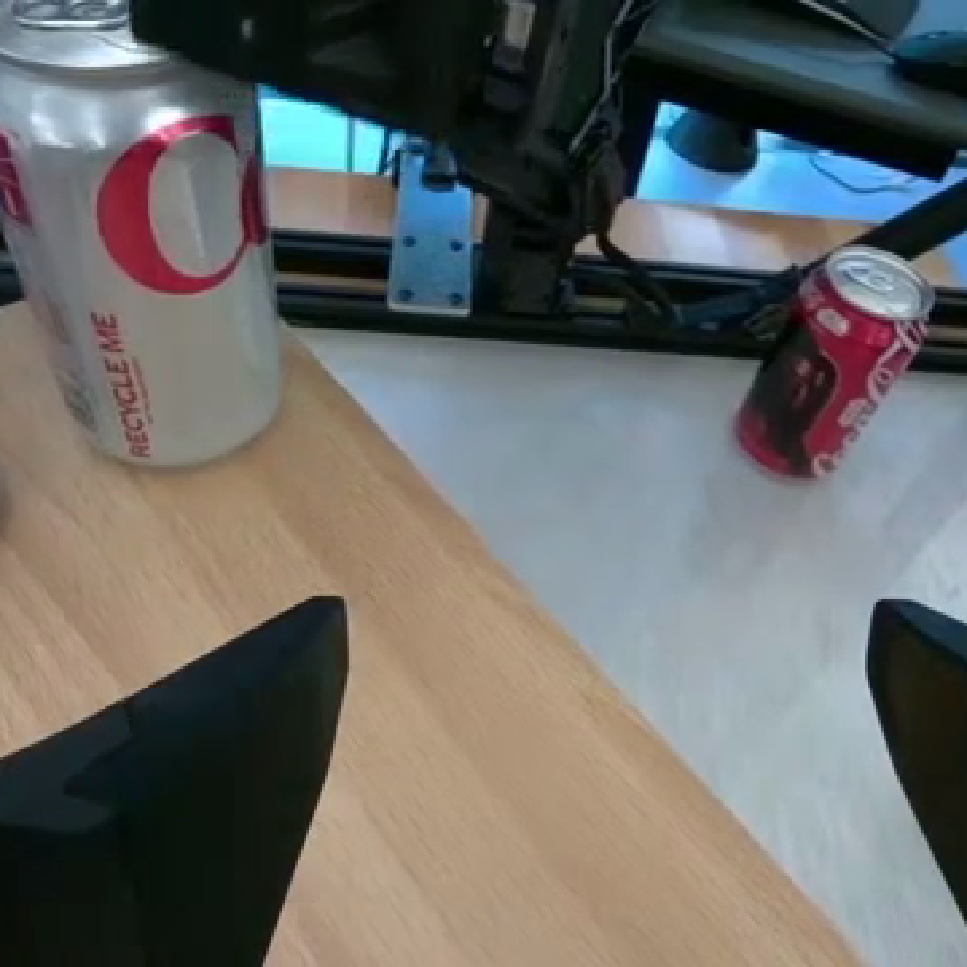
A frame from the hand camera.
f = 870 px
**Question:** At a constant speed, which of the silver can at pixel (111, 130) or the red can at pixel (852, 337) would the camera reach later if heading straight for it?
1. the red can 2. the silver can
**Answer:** 1

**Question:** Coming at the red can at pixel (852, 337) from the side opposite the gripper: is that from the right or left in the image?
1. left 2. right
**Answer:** 2

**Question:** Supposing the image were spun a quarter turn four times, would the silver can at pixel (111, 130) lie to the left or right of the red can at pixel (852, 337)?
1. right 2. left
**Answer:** 2

